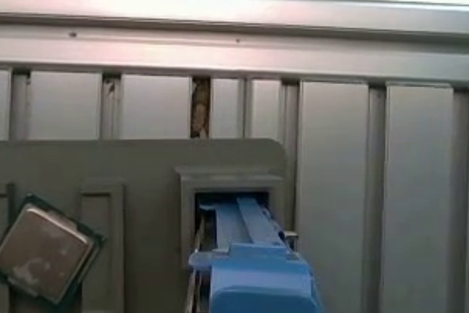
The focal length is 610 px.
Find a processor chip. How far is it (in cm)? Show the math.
Pixel: (45, 251)
Opposite edges: (7, 231), (81, 276)
Apparent size = √((81 − 7)² + (276 − 231)²) = 87 px
Physical size ≈ 3.5 cm
Distance from the camera = focal length × physical size / apparent size = 610 × 3.5 / 87 = 24.5 cm
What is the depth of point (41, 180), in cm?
25.8
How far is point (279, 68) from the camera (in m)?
0.277
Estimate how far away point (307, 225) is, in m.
0.277
